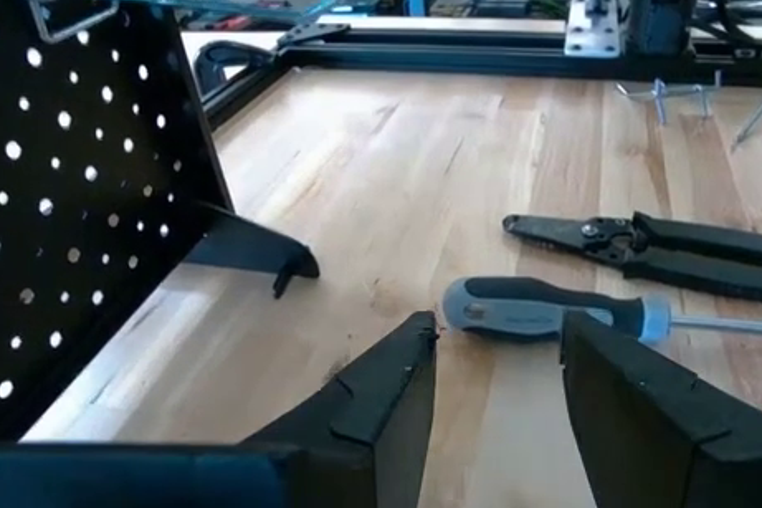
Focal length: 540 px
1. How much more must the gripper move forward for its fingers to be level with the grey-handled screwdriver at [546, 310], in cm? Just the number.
11.8
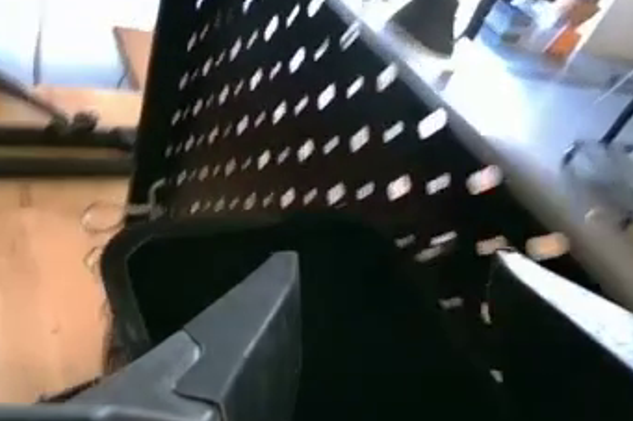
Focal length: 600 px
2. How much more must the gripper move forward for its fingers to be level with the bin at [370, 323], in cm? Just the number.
4.4
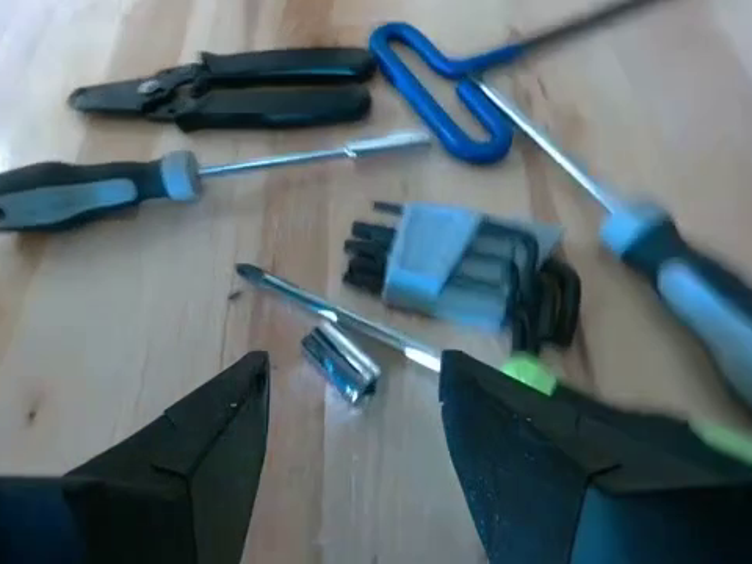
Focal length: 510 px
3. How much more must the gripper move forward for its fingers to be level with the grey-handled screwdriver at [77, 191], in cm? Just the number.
11.5
